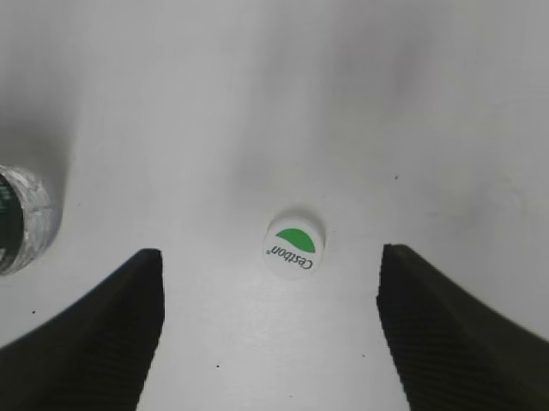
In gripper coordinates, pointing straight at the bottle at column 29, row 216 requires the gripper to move down.
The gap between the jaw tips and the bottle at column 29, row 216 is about 146 mm.
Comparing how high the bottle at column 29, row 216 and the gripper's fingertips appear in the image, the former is higher.
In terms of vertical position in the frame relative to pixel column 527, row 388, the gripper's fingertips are further up.
